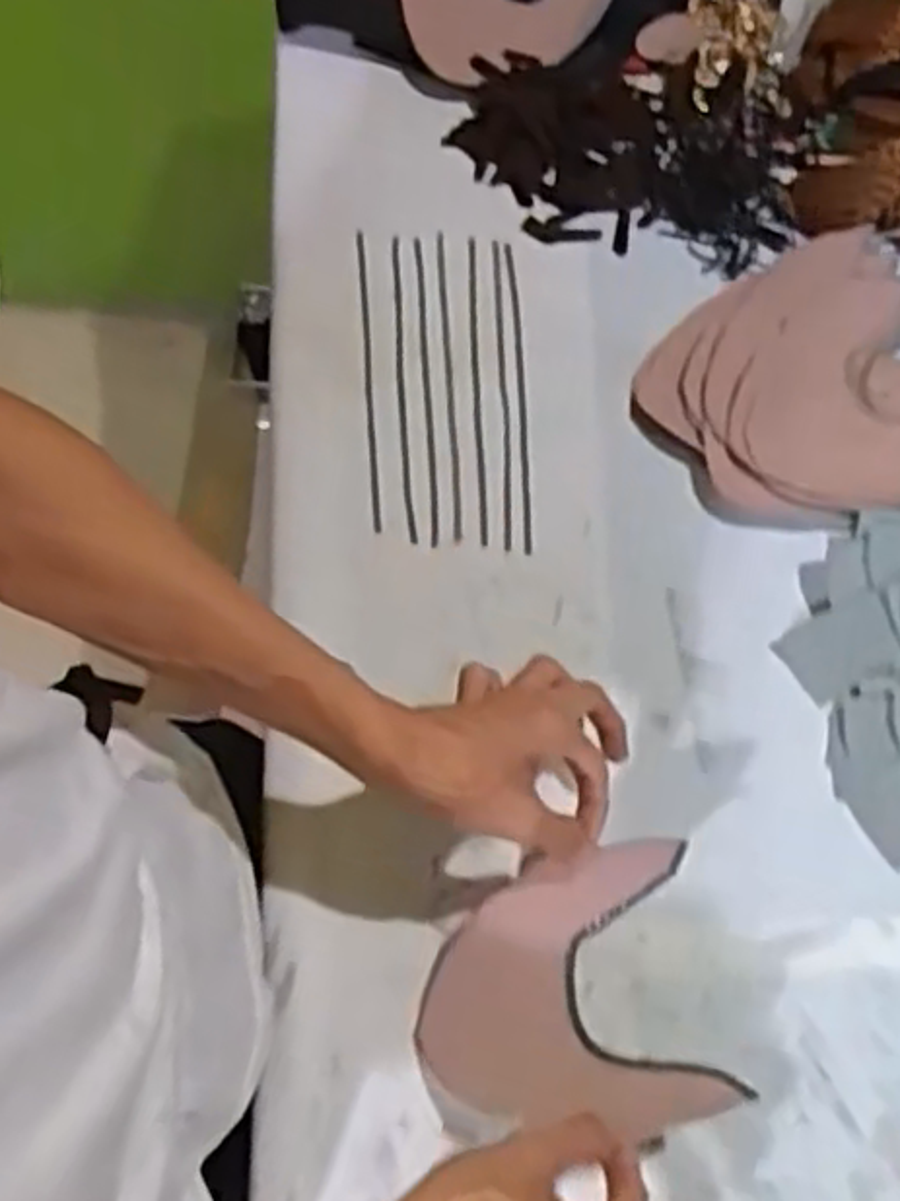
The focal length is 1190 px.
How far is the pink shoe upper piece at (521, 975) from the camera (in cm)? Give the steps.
Endpoints: (428, 1091), (754, 1091)
Physical span ≈ 17.2 cm
Span in the image = 754 - 428 = 326 px
Depth = focal length × physical span / span in the image = 1190 × 17.2 / 326 = 62.8 cm
